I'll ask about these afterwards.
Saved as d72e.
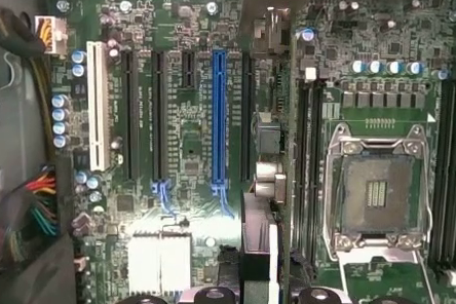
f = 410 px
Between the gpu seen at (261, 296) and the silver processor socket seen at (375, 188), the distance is 7.8in.
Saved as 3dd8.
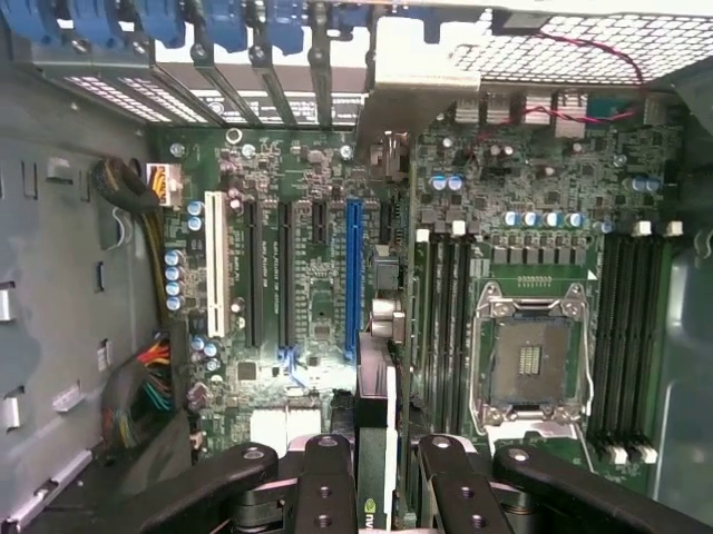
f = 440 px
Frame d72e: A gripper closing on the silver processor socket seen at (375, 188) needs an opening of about 3.1in.
